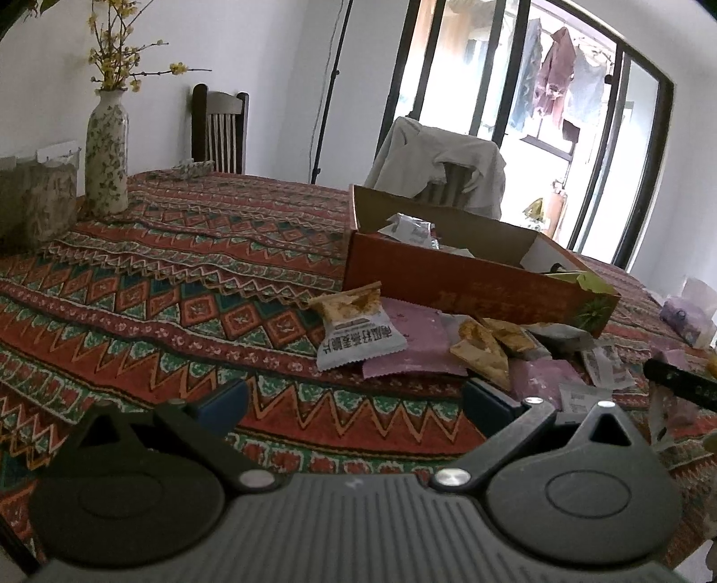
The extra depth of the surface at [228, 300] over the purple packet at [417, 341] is 0.039 m.
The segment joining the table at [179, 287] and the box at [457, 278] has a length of 0.251 m.
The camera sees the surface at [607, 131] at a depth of 1.752 m.
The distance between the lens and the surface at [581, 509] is 0.042 m.
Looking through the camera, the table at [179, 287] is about 0.274 m away.
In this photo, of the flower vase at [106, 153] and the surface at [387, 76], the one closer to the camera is the flower vase at [106, 153].
